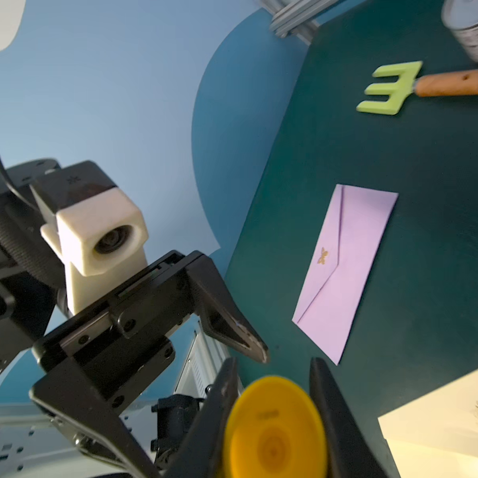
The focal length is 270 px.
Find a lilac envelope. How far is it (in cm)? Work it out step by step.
Pixel: (359, 206)
Opposite edges: (313, 341), (367, 189)
Size in pixels = √((367 − 313)² + (341 − 189)²) = 161 px
True size ≈ 22.1 cm
Distance = focal length × true size ÷ size in pixels = 270 × 22.1 ÷ 161 = 37.1 cm
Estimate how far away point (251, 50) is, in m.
0.605
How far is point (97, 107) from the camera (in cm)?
51.6
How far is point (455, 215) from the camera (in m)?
0.279
